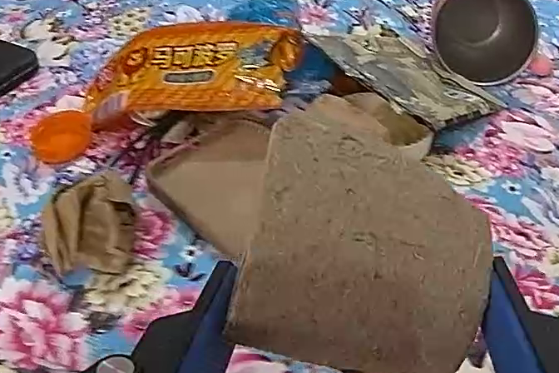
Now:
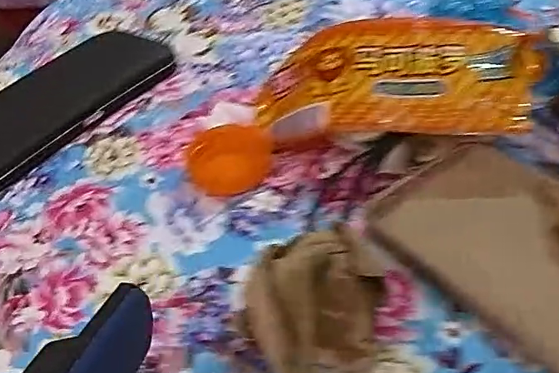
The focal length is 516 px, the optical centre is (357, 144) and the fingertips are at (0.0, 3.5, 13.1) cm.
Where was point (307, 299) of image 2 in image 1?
[75, 218]
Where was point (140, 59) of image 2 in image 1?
[11, 63]
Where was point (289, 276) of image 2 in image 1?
[65, 202]
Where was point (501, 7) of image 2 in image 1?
[278, 9]
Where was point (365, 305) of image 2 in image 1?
[115, 223]
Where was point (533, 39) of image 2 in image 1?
[292, 34]
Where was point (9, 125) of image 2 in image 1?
out of view
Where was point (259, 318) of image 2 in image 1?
[46, 230]
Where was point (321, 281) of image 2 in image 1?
[87, 206]
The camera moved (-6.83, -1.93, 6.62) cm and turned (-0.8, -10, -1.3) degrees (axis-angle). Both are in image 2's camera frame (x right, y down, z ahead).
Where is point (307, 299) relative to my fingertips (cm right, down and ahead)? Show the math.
Match in image 1: (75, 218)
Lens distortion: too large to triangulate
Depth ≈ 14.2 cm
Right of the camera = (x − centre x) × depth ÷ focal length = (307 − 357) × 14.2 ÷ 516 = -1.4 cm
Down from the camera = (y − centre y) × depth ÷ focal length = (299 − 144) × 14.2 ÷ 516 = 4.3 cm
From the fingertips = (right, down, depth) − fingertips = (-1.4, 4.3, 14.2) − (0.0, 3.5, 13.1) = (-1.4, 0.8, 1.1) cm
If I closed now, would that point be between the fingertips? maybe
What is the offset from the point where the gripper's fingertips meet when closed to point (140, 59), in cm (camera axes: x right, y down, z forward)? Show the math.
Match in image 1: (11, 63)
Lens distortion: too large to triangulate
Depth ≈ 30.4 cm
Right of the camera ≈ -13.8 cm
Down from the camera ≈ -5.4 cm
From the fingertips = (right, down, depth) − fingertips = (-13.8, -5.4, 30.4) − (0.0, 3.5, 13.1) = (-13.8, -8.9, 17.3) cm
If I closed now, would that point be between the fingertips? no
